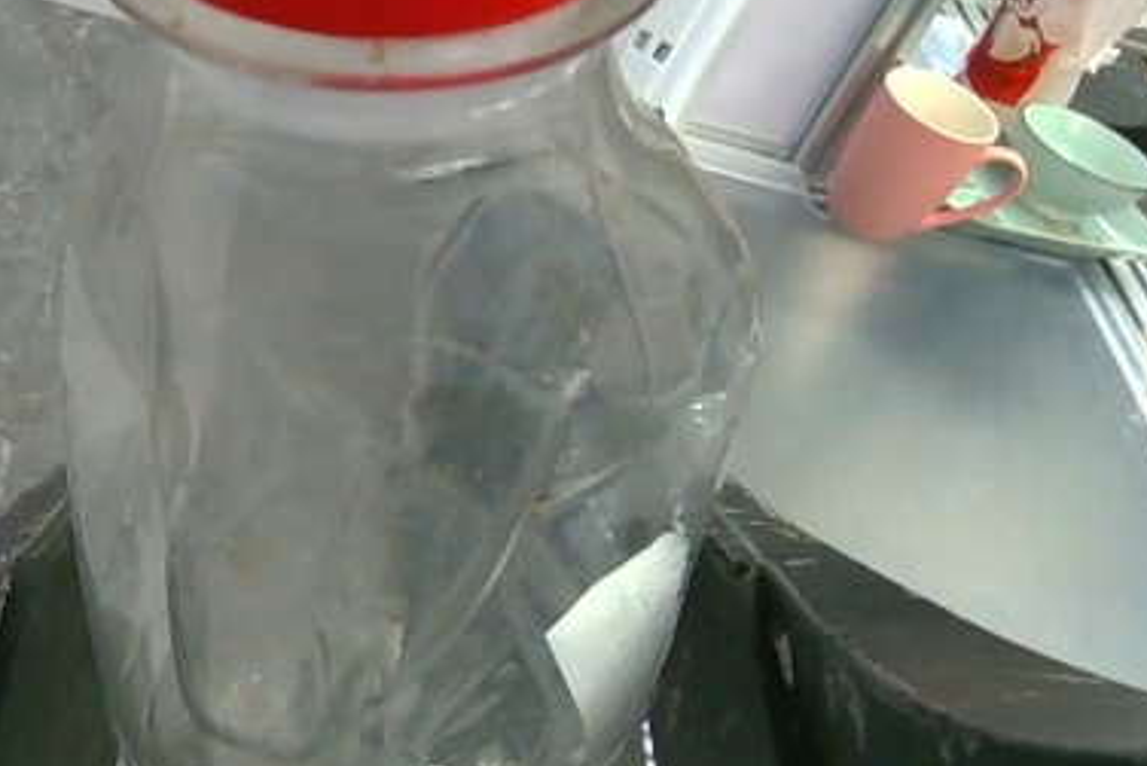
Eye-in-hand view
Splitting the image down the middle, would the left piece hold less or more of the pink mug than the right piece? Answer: less
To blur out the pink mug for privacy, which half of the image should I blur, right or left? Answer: right
